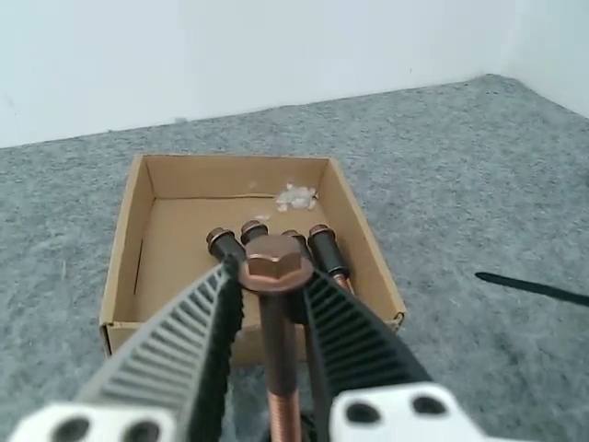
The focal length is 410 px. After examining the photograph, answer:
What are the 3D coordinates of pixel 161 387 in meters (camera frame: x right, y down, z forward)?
(-0.025, 0.031, 0.080)

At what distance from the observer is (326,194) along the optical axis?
332mm

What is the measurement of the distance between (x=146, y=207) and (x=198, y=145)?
124 millimetres

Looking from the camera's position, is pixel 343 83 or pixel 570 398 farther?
pixel 343 83

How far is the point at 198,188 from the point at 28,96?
0.559ft

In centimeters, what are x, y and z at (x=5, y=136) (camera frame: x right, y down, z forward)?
(-25.1, -7.4, 36.1)

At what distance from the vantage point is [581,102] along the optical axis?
0.564 metres

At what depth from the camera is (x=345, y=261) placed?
0.948ft

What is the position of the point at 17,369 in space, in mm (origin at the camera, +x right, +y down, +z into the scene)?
(-142, 76, 213)

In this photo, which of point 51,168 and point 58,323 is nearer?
point 58,323

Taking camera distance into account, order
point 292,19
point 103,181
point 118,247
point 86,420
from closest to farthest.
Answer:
point 86,420 → point 118,247 → point 103,181 → point 292,19

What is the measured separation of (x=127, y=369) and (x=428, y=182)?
0.357m

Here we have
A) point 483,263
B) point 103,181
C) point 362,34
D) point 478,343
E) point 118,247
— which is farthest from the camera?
point 362,34

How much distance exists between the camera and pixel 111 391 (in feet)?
0.254

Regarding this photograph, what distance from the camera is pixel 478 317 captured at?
0.901 ft

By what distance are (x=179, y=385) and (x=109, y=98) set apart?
0.372 metres

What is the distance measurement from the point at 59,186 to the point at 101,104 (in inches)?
3.87

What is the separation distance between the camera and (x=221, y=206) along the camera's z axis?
0.329 meters

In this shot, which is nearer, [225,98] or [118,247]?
[118,247]

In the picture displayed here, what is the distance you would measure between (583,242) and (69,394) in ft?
1.274

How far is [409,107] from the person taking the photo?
20.80 inches

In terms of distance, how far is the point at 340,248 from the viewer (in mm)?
300

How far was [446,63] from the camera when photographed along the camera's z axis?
589 mm
